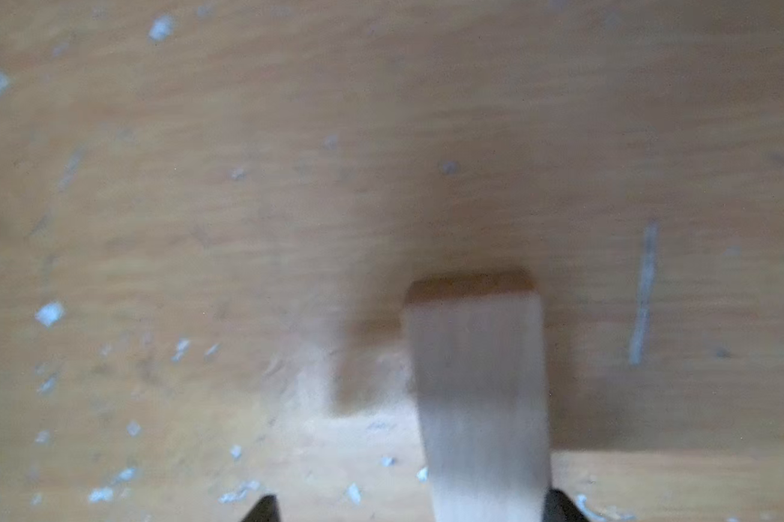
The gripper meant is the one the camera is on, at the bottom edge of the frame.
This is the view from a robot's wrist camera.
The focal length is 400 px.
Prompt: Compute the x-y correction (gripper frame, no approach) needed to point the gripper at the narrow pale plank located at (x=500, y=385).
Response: Right 0.8 inches, up 1.2 inches

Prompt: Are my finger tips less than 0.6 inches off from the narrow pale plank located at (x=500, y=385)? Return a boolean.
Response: False

